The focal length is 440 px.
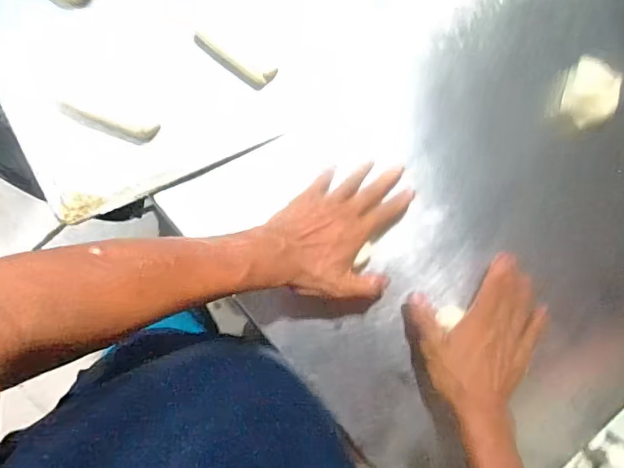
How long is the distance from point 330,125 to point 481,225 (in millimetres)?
207

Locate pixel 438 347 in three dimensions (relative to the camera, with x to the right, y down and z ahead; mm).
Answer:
(126, 113, 434)

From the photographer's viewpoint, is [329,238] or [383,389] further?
[383,389]

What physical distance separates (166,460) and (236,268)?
0.459 feet

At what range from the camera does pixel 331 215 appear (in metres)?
0.43

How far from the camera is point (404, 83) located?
0.51 metres

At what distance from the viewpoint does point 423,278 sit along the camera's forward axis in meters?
0.49

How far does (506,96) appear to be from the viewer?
51.0cm

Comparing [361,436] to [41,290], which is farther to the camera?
[361,436]

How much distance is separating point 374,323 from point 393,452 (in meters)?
0.14

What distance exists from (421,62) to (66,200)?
409mm

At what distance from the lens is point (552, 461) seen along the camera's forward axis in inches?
19.68

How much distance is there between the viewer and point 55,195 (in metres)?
0.45

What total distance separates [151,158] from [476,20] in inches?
15.76

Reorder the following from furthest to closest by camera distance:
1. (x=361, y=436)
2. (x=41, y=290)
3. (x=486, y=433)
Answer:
1. (x=361, y=436)
2. (x=486, y=433)
3. (x=41, y=290)

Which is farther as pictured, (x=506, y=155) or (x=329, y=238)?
(x=506, y=155)

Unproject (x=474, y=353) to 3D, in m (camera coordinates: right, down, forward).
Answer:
(0.161, 0.118, 0.431)

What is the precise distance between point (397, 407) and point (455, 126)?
32.4cm

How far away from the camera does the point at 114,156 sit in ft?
1.51

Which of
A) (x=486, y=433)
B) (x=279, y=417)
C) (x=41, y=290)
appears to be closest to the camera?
(x=41, y=290)

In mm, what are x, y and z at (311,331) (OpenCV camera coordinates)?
(0, 106, 480)

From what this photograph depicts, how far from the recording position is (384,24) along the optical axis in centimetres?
50.2

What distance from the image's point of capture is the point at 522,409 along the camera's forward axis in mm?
520
